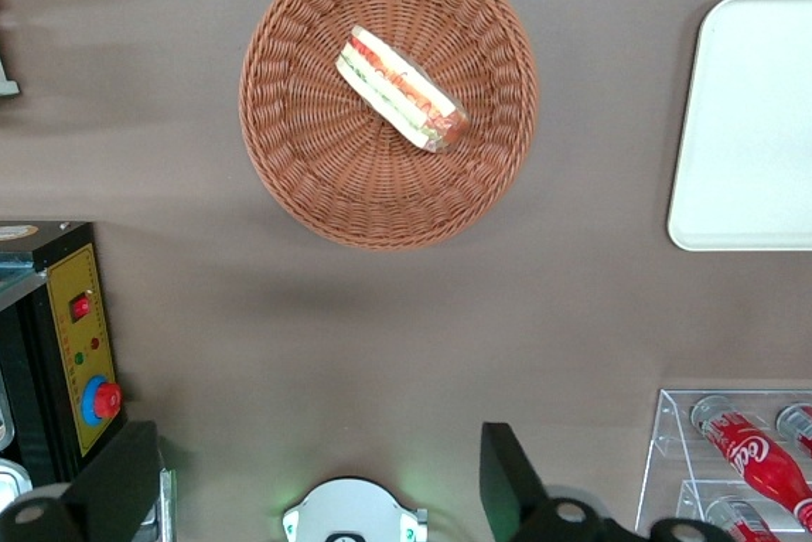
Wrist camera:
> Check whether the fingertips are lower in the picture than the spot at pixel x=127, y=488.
no
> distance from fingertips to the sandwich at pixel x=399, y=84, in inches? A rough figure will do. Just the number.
15
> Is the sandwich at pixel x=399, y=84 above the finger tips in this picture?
yes
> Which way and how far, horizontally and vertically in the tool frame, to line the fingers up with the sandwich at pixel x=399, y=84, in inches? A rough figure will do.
2 right / 6 up
